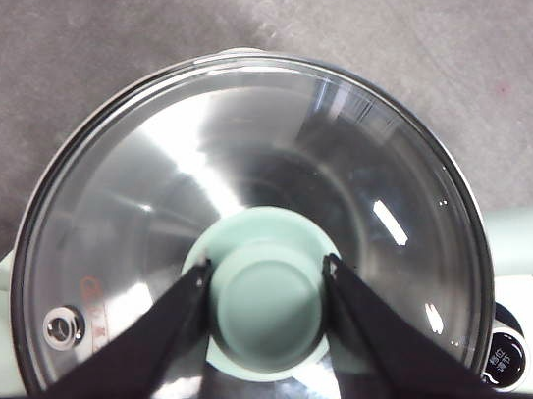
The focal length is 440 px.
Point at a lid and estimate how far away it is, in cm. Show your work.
Location: (224, 134)
Endpoints: (21, 227), (474, 205)
Size in pixels = √((474 − 21)² + (227 − 205)²) = 454 px
Physical size ≈ 15.5 cm
Depth = focal length × physical size ÷ size in pixels = 440 × 15.5 ÷ 454 = 15.0 cm
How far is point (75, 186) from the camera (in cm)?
15.3
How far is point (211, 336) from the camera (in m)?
0.110
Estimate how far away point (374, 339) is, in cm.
8.0
